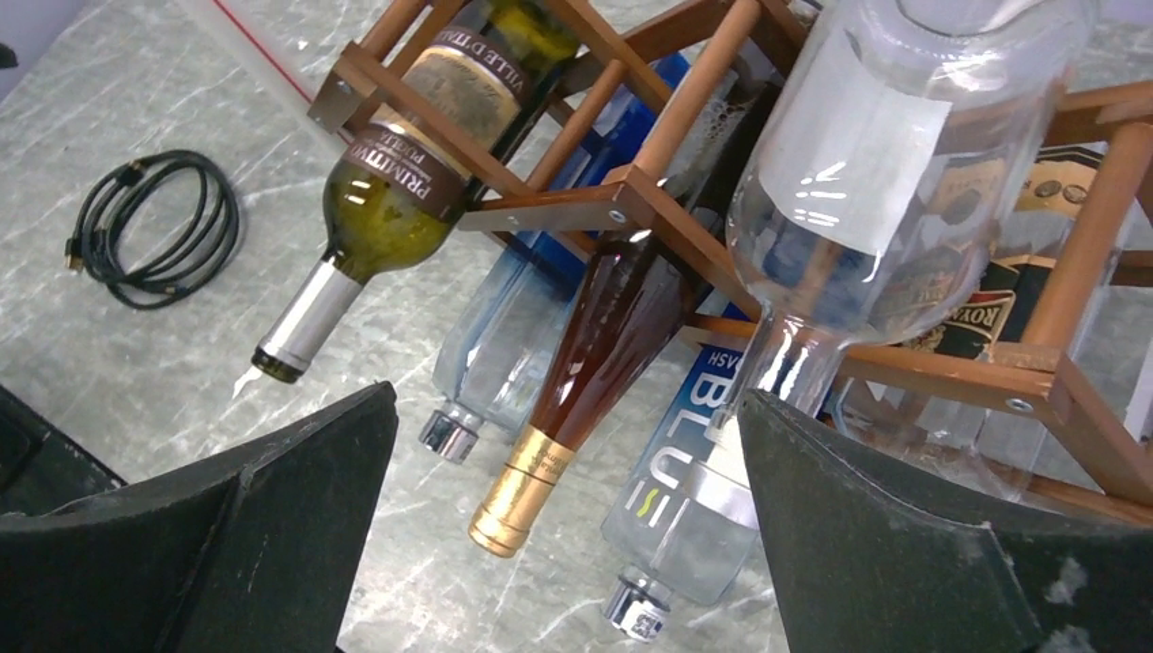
Left/right direction to push the rack at pixel [1031, 384] to the white label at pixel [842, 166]: left.
In image terms, the vertical direction the dark bottle at pixel [642, 291] must move to reach the white label is up.
Sliding the rack at pixel [1031, 384] over to the white label would move it in the image in this vertical direction: up.
the white label is the destination; in depth from the camera, the dark bottle at pixel [642, 291] goes closer
The dark bottle at pixel [642, 291], as compared with the white label, is found further to the left in the image.
Shifting the white label at pixel [842, 166] onto where the green wine bottle at pixel [486, 71] is means going, along the camera's axes, 5.6 in left, 3.5 in up and 5.3 in forward.
toward the green wine bottle at pixel [486, 71], the camera-relative depth direction for the rack at pixel [1031, 384]: farther
